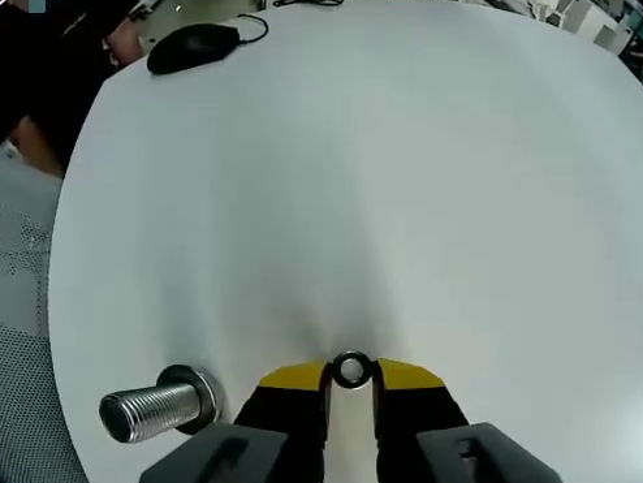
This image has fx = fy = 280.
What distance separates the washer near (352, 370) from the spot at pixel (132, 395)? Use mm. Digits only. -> 98
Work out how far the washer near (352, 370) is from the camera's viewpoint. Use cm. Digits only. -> 12.1
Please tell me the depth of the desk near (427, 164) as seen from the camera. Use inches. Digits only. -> 6.3
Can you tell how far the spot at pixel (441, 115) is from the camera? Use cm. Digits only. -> 17.5
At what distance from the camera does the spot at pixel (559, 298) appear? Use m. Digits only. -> 0.123
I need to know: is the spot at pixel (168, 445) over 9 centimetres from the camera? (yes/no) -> yes
